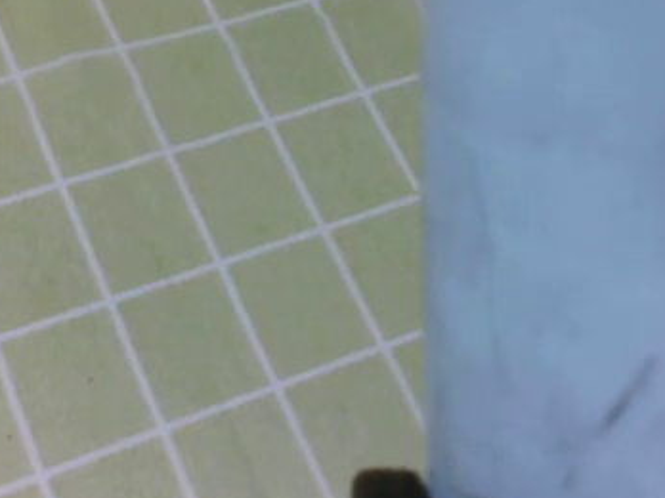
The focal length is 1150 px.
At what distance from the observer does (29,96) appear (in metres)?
0.423

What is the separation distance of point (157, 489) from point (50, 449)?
36 mm

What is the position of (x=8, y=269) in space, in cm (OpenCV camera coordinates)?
(-11.0, 0.7, 38.9)

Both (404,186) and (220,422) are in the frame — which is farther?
(404,186)

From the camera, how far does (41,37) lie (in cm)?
43.7

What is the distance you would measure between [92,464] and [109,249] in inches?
3.06

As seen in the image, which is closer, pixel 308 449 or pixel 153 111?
pixel 308 449

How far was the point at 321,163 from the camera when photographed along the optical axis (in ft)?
1.422

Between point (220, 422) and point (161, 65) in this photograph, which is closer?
point (220, 422)

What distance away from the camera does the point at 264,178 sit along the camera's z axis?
42.5cm

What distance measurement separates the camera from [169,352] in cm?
38.5

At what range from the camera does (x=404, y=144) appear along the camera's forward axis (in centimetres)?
44.5

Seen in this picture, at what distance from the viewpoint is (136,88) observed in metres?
0.434

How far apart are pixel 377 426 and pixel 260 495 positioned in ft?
0.152

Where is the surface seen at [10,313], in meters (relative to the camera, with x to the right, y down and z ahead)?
(-0.108, 0.022, 0.381)

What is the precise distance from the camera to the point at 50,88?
42.6 centimetres

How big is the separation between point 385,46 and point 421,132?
0.043 metres

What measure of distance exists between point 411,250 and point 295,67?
9.0 centimetres

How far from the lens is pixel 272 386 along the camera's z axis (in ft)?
1.268

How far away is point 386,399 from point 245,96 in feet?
0.431

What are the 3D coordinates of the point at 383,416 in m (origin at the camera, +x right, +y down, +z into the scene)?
(0.017, 0.056, 0.389)
